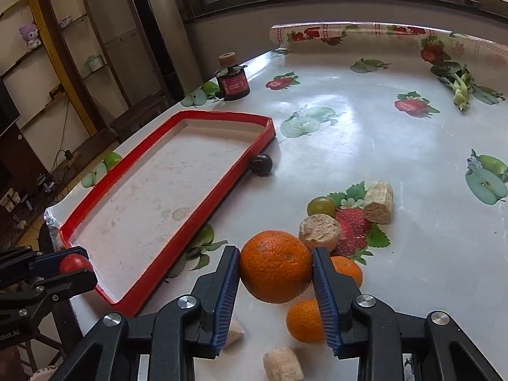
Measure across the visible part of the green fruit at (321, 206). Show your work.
Real span ≈ 2.6 cm
Edges: (307, 205), (335, 207)
Span in the image = √((335 − 307)² + (207 − 205)²) = 28 px
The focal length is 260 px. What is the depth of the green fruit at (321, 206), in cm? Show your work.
Distance from the camera = focal length × real span ÷ span in the image = 260 × 2.6 ÷ 28 = 24.1 cm
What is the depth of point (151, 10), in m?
1.397
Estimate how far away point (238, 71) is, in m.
0.455
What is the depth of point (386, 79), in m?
0.429
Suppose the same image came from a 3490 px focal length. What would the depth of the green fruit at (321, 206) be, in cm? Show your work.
Distance from the camera = focal length × real span ÷ span in the image = 3490 × 2.6 ÷ 28 = 324.1 cm
